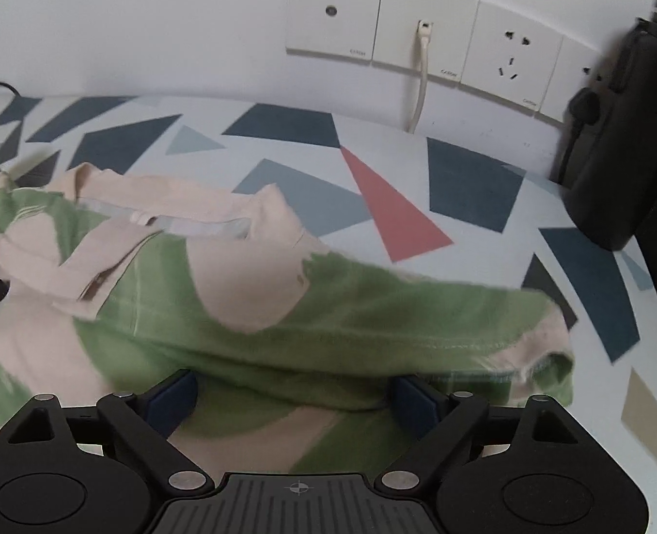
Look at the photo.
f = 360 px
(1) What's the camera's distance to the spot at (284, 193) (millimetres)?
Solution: 267mm
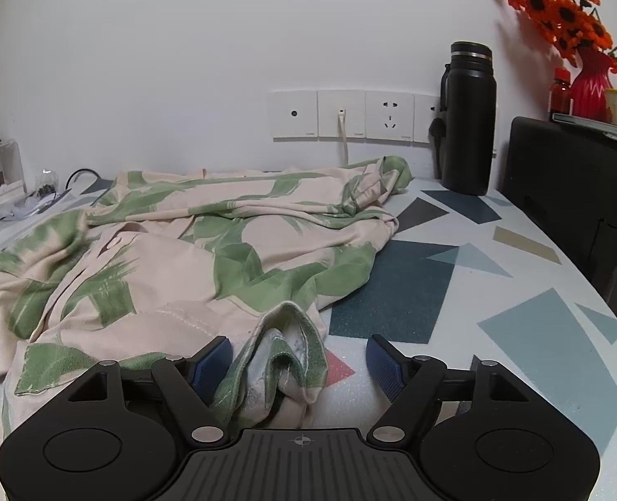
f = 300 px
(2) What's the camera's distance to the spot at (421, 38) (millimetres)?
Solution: 426mm
